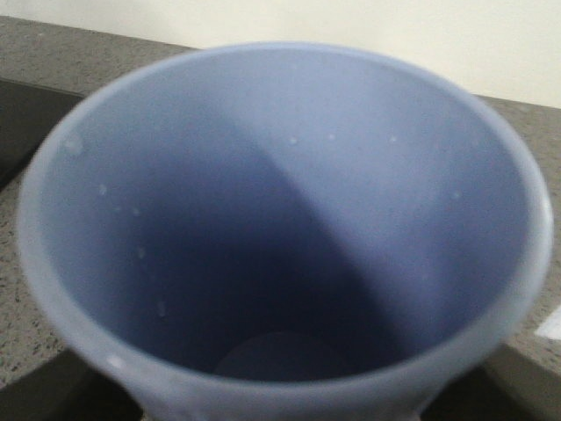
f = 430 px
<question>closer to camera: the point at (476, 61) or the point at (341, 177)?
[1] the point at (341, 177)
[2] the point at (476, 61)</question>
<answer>[1] the point at (341, 177)</answer>
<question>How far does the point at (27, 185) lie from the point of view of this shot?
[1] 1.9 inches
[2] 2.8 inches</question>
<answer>[2] 2.8 inches</answer>
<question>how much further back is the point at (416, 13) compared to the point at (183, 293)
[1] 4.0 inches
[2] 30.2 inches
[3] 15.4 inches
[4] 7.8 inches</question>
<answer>[4] 7.8 inches</answer>
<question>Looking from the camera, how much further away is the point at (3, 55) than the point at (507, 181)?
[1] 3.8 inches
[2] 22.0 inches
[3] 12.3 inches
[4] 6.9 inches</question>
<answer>[3] 12.3 inches</answer>
